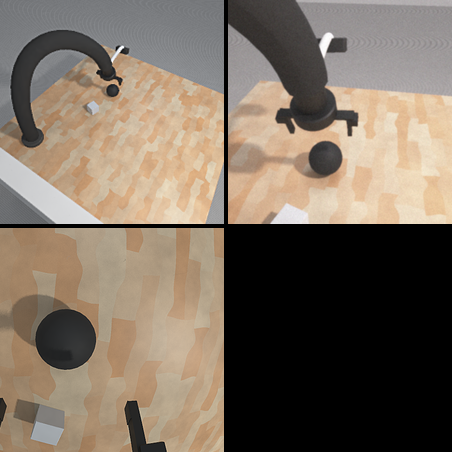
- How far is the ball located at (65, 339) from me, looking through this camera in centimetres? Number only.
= 16.1
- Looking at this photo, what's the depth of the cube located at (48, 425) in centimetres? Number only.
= 21.5
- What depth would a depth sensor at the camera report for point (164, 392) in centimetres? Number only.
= 28.8
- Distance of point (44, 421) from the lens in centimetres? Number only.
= 21.8
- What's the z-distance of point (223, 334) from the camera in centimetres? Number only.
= 28.4
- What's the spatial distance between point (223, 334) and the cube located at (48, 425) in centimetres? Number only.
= 31.8
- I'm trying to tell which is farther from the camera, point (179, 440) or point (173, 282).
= point (179, 440)
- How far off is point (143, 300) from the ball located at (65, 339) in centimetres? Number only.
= 12.4
